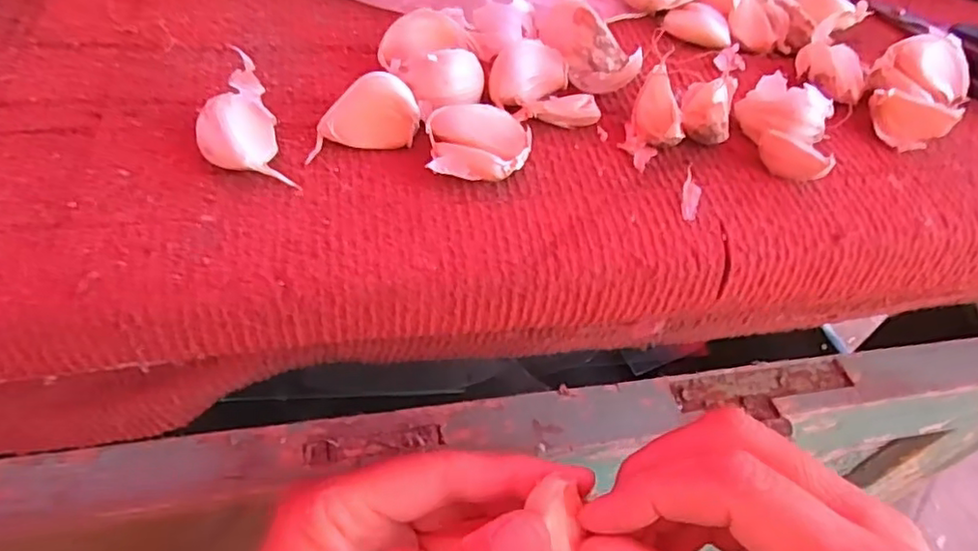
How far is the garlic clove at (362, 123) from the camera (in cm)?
19.8
